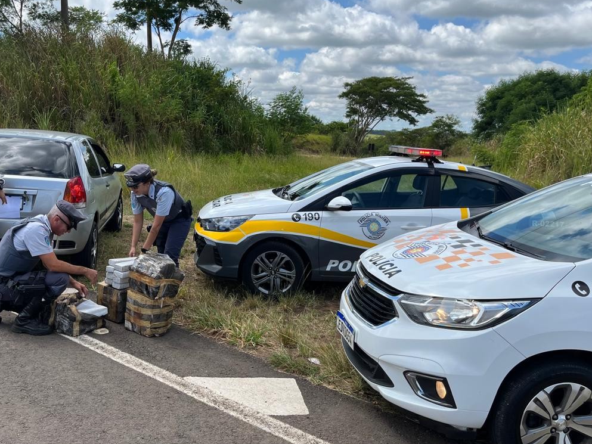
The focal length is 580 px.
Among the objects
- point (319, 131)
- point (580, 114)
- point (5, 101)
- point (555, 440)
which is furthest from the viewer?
point (319, 131)

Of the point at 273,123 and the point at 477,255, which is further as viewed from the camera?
the point at 273,123

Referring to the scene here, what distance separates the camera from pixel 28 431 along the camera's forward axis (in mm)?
3304

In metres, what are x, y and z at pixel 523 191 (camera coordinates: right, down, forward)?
(2.45, -0.33, 6.34)

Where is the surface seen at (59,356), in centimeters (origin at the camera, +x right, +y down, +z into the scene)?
(-183, 104, 439)

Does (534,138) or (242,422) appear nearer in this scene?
(242,422)

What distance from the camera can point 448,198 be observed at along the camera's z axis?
627 centimetres

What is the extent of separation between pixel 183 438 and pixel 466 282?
1888 mm

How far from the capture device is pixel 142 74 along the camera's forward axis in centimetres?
1775

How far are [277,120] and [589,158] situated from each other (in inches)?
459

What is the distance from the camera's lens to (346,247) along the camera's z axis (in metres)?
6.01

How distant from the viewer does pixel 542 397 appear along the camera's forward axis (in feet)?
10.7

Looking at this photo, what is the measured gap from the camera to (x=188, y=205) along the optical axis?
6.07 m

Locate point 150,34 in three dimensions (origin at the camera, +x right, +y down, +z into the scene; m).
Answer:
(-6.53, -8.43, 25.49)

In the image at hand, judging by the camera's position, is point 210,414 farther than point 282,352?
No

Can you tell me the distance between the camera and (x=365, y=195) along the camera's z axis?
6.25 metres

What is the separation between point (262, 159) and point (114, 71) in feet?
16.7

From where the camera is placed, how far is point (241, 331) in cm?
509

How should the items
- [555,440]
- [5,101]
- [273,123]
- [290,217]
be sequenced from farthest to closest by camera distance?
[273,123], [5,101], [290,217], [555,440]

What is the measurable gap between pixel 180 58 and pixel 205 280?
1574 cm

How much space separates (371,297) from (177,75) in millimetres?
16402

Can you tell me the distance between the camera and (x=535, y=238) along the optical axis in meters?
3.93

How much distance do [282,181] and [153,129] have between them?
4513mm
